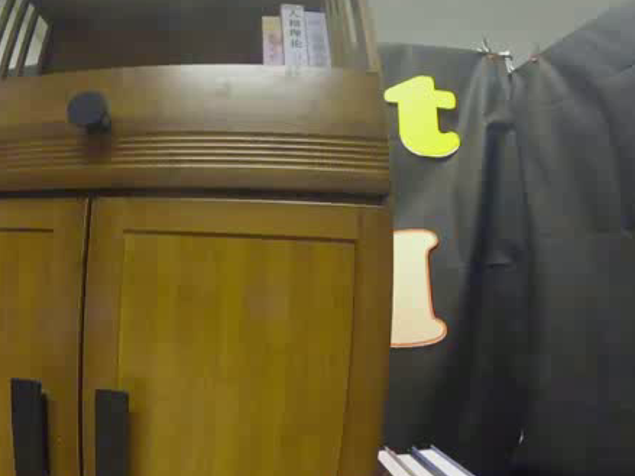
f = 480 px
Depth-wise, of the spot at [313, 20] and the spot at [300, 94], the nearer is the spot at [300, 94].
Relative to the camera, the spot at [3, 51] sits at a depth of 66.0 centimetres.
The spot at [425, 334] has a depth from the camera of 104.3 centimetres.
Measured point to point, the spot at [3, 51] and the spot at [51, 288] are 64.0 centimetres apart.
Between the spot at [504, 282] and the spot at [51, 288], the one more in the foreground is the spot at [51, 288].
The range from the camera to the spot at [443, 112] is 123.9 centimetres.
